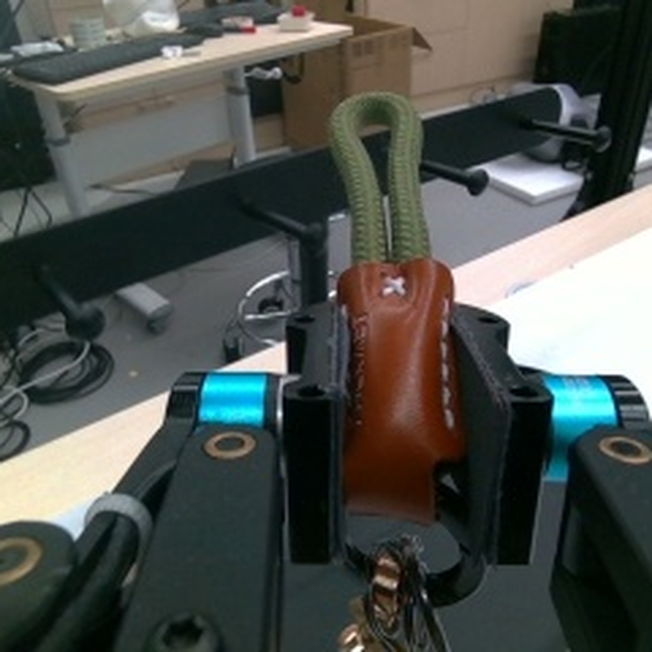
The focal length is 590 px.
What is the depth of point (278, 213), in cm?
20.3
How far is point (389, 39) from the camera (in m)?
2.108
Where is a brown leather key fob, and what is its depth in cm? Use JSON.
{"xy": [397, 395], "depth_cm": 9.0}
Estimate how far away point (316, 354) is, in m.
0.088
